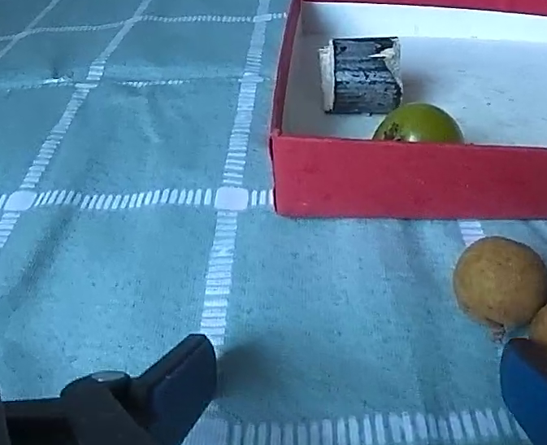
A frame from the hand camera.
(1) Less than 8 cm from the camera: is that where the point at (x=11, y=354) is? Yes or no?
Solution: No.
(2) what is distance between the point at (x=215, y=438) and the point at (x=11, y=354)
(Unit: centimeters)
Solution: 7.2 cm.
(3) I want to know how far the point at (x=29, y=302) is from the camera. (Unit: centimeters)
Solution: 19.3 cm.
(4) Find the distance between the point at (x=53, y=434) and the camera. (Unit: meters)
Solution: 0.093 m.
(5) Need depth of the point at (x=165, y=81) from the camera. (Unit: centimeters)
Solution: 31.9 cm.
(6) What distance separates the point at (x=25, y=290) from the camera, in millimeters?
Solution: 196 mm.
